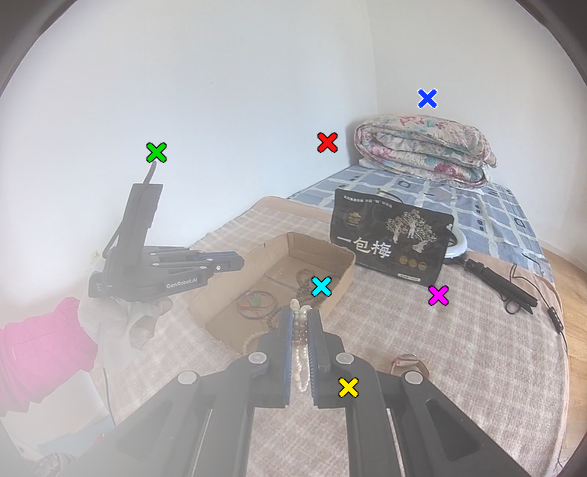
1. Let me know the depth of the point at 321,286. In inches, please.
16.0in
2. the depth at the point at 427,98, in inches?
39.8in
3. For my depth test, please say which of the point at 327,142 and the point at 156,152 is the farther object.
the point at 327,142
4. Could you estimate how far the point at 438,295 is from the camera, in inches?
14.4in
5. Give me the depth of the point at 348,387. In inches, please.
2.5in
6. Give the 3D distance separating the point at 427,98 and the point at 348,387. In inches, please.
64.9in
